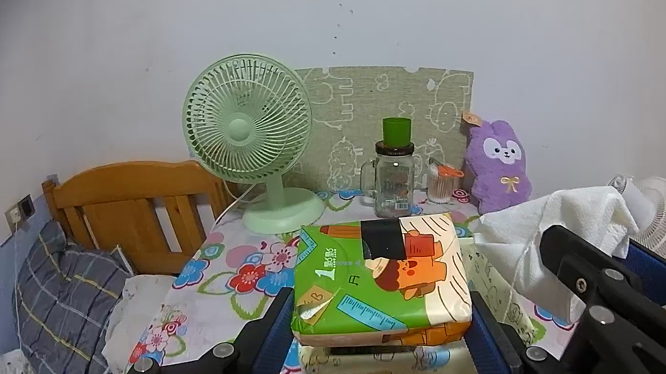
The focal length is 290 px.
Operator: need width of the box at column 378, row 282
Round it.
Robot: 0.07 m, roughly.
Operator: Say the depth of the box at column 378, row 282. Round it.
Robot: It's 0.11 m away.
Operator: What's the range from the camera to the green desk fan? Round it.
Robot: Looks like 0.38 m.
